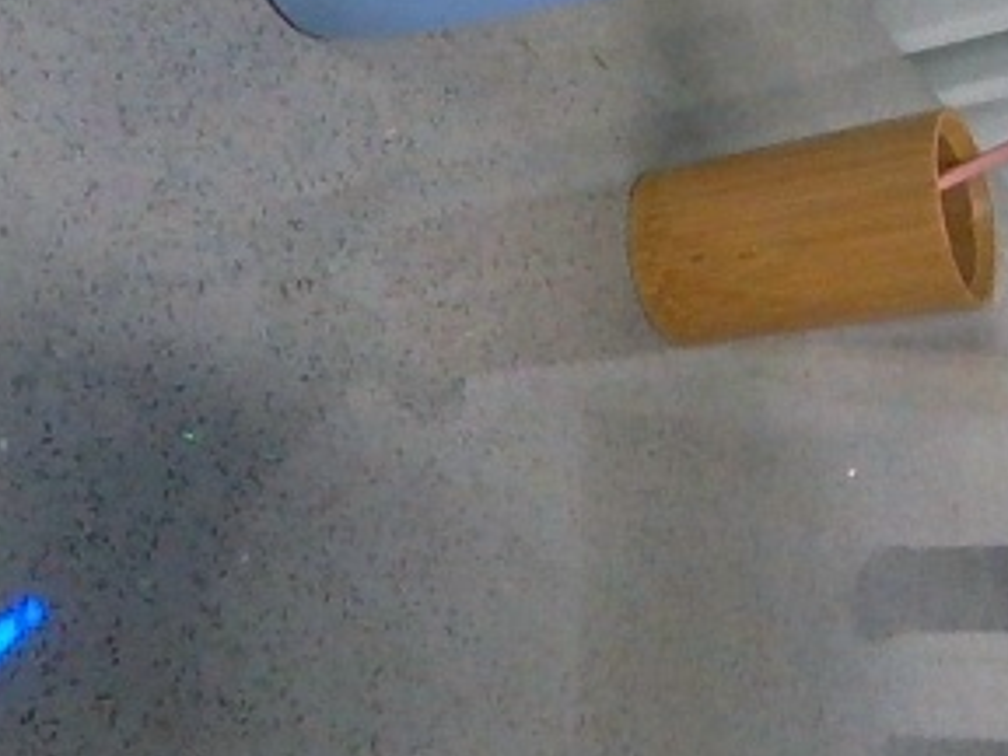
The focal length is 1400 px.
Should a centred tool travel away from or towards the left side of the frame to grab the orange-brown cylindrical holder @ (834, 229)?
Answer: away from
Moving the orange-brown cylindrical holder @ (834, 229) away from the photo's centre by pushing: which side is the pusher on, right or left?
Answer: left
